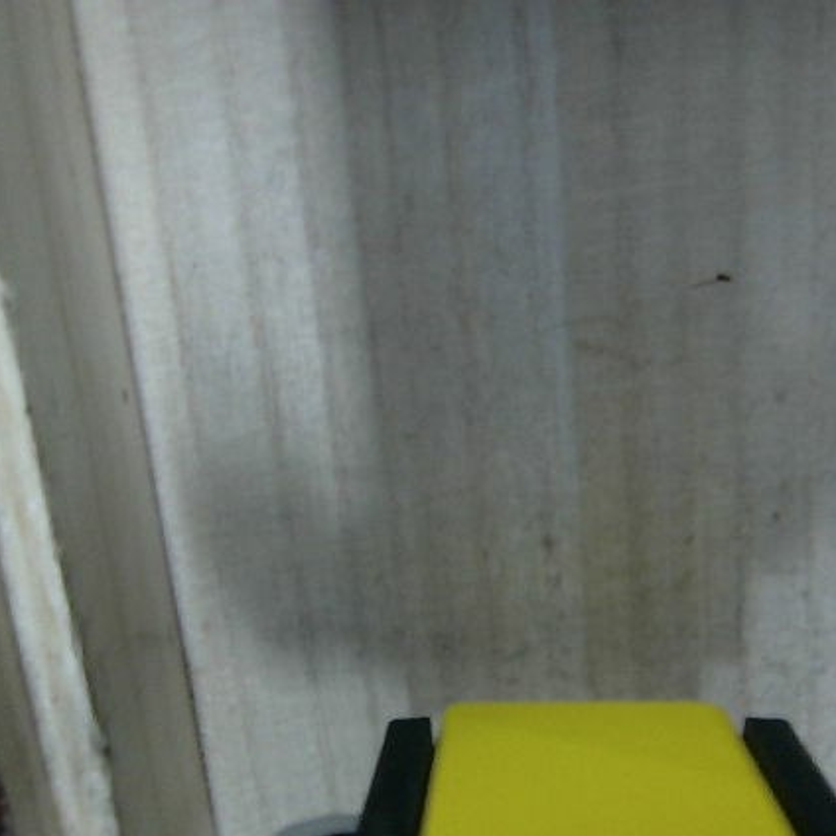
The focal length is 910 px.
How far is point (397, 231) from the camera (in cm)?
15.7
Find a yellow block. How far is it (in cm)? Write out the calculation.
Pixel: (586, 823)
Edge pixels: (424, 825), (787, 825)
Apparent size = 787 - 424 = 363 px
Real size ≈ 4.7 cm
Distance from the camera = focal length × real size / apparent size = 910 × 4.7 / 363 = 11.8 cm
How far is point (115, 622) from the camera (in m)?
0.17
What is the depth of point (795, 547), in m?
0.17
